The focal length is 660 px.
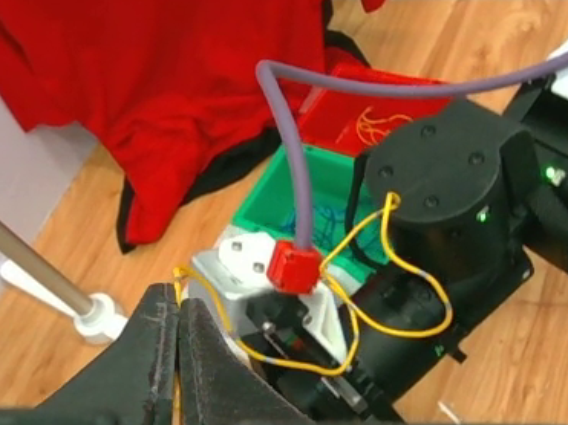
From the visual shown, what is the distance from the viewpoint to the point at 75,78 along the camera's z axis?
82.8 centimetres

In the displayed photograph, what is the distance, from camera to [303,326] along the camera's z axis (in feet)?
1.007

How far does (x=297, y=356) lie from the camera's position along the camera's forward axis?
318mm

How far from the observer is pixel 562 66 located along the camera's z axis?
365 mm

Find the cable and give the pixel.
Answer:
[303,366]

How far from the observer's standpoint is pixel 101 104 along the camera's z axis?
0.870 meters

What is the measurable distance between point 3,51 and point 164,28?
0.199 meters

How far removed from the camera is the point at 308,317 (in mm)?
305

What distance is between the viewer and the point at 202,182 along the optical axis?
85.7 cm

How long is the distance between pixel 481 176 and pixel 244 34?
59.2 cm

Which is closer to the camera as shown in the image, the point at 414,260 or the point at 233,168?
the point at 414,260

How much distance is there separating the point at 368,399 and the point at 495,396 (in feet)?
1.150

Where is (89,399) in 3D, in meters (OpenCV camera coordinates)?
(-0.025, 0.024, 0.081)

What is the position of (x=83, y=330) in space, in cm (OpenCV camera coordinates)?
(-23.9, 14.1, 75.6)

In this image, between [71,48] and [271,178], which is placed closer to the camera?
[271,178]

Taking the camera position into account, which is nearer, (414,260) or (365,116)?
(414,260)

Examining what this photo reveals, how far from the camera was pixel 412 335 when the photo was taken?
33.5 centimetres

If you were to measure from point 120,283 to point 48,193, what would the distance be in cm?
19.8
